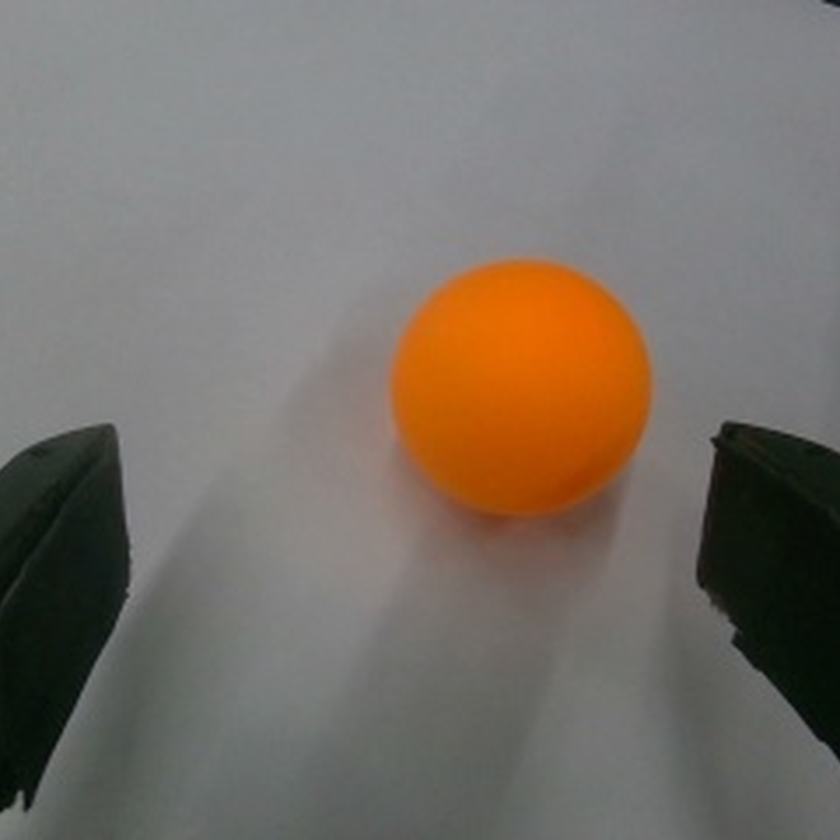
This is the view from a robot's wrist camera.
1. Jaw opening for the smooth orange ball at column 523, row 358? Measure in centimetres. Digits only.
3.7
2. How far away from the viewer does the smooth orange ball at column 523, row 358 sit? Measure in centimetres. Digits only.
10.4
